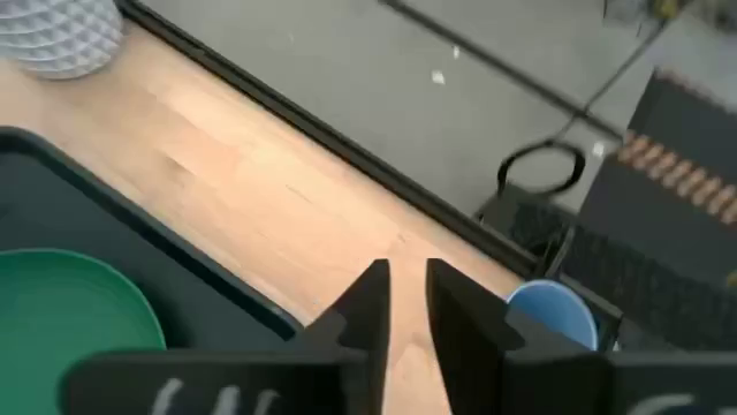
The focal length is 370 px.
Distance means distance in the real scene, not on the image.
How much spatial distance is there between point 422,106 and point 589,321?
130.0 cm

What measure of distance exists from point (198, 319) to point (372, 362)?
346 mm

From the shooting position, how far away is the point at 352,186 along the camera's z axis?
0.42m

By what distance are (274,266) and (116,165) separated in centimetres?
20.7

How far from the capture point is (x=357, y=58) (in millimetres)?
1546

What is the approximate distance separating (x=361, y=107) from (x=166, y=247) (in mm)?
1186

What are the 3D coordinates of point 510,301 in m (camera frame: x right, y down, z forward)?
(0.113, 0.075, 0.302)

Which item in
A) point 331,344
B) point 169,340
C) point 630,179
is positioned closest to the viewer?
point 331,344

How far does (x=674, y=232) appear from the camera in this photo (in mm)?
1331

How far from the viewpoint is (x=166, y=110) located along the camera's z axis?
0.43 metres

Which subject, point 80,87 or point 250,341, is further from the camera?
point 80,87

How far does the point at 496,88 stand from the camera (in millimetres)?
1559

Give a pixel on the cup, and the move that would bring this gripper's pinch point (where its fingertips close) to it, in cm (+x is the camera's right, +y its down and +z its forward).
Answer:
(557, 315), offset (13.8, 6.6, 18.7)

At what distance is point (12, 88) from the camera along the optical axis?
419 millimetres

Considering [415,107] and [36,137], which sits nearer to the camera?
[36,137]

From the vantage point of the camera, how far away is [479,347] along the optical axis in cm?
6.7

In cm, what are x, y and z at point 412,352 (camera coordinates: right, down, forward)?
(4.0, 13.9, 36.2)

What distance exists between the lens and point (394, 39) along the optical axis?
1600mm
